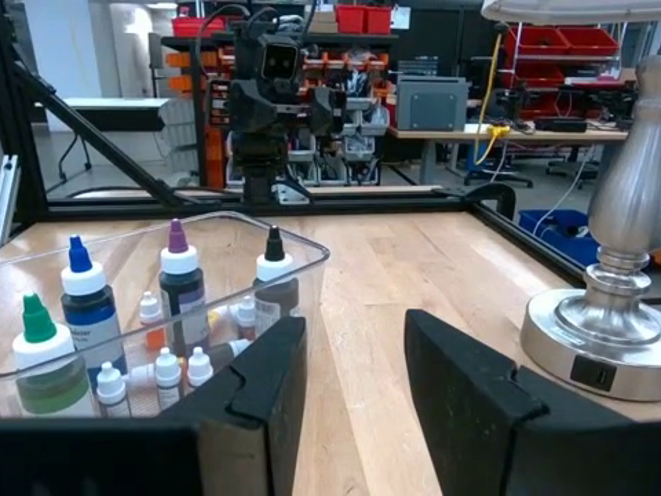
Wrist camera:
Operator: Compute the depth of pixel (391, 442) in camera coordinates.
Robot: 30cm.
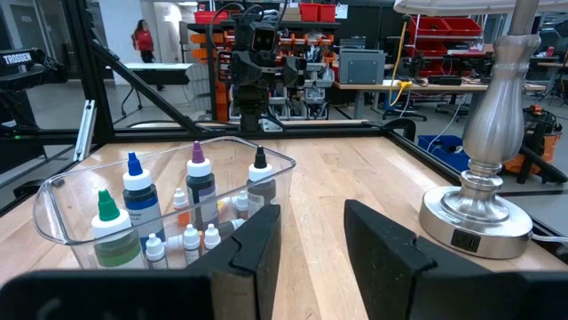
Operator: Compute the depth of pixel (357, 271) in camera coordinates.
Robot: 9cm.
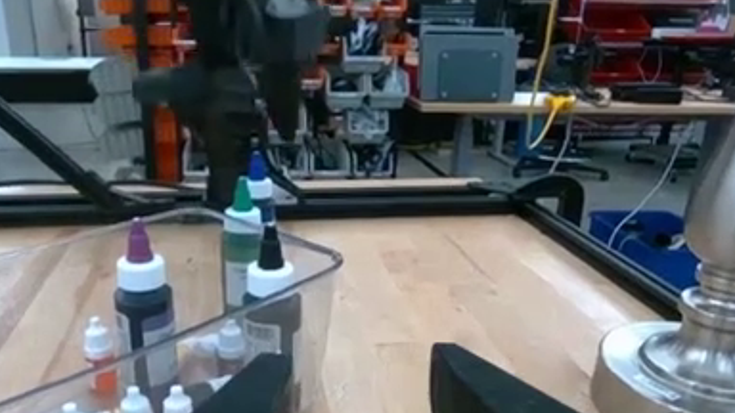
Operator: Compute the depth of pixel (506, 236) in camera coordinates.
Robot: 72cm.
